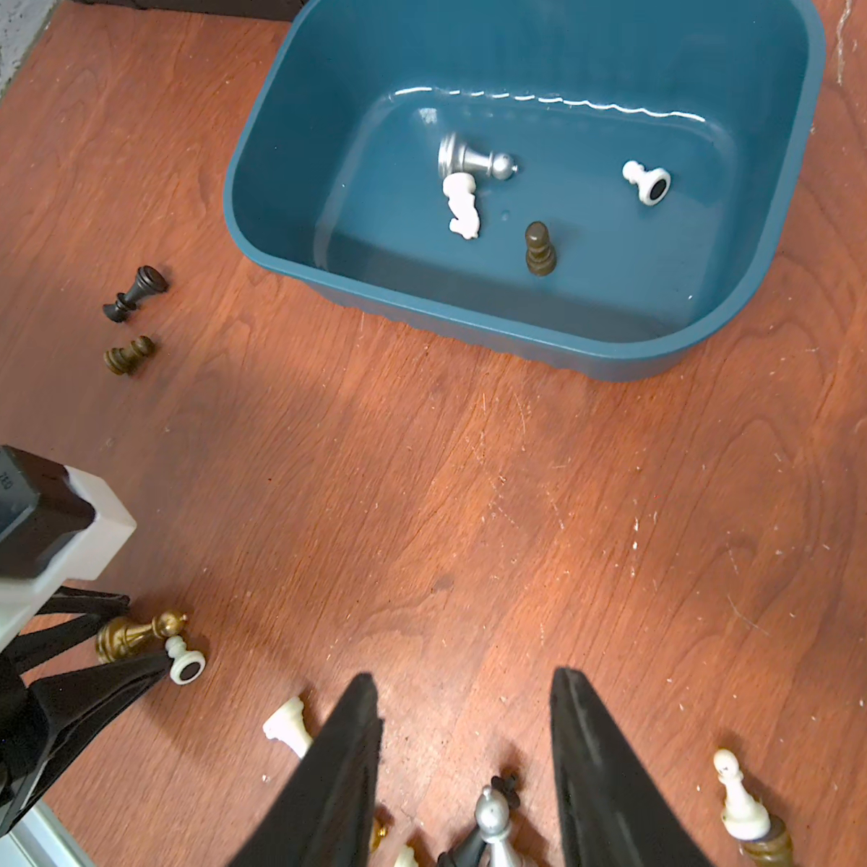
**Question:** Suppose the robot spins its wrist half a turn around the camera's viewing axis. Would the silver pawn @ (459, 157) then appear left or right of the white pawn @ (285, 727)?
(A) right
(B) left
**Answer:** B

**Question:** Sliding the silver pawn @ (459, 157) straight sideways in the image until it meets the white pawn @ (285, 727), which direction would it travel: left or right?
(A) right
(B) left
**Answer:** B

**Question:** With a dark bar growing down from the image's top, would the silver pawn @ (459, 157) stay uncovered longer than the white pawn @ (285, 727)?
(A) no
(B) yes
**Answer:** A

